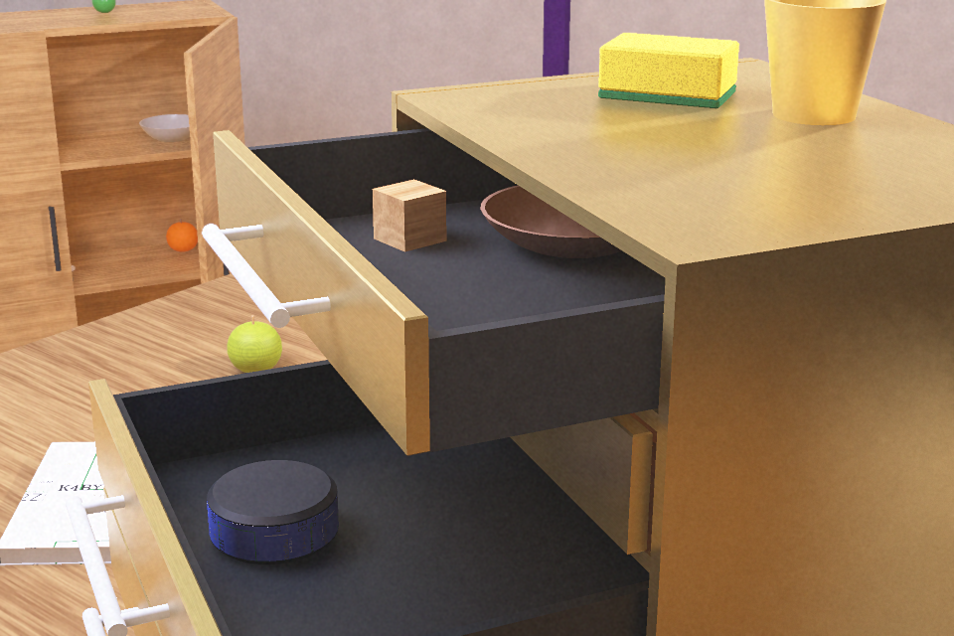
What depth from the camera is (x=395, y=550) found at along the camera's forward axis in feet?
3.06

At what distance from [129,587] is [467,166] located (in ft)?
1.26

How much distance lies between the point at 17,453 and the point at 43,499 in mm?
143

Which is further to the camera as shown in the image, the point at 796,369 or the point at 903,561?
the point at 903,561

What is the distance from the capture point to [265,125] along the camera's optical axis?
14.534 ft

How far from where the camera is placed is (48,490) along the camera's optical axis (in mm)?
1346

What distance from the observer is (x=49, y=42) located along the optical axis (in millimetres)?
3042

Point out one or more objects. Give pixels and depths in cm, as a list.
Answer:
- can (272, 512): 90.7 cm
- cup (820, 57): 92.8 cm

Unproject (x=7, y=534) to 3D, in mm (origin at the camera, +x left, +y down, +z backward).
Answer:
(418, 192, -1272)

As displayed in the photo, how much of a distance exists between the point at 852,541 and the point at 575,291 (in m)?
0.22

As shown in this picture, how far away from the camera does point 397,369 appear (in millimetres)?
683

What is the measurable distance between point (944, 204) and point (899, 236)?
0.06m

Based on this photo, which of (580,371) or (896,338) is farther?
(896,338)

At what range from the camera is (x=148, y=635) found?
92.3 centimetres

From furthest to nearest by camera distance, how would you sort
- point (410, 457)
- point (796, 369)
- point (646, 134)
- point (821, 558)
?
1. point (410, 457)
2. point (646, 134)
3. point (821, 558)
4. point (796, 369)

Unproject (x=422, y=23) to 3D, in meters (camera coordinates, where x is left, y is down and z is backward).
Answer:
(0.156, -0.848, -4.111)

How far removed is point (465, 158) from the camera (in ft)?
3.46

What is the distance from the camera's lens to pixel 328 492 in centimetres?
93.1
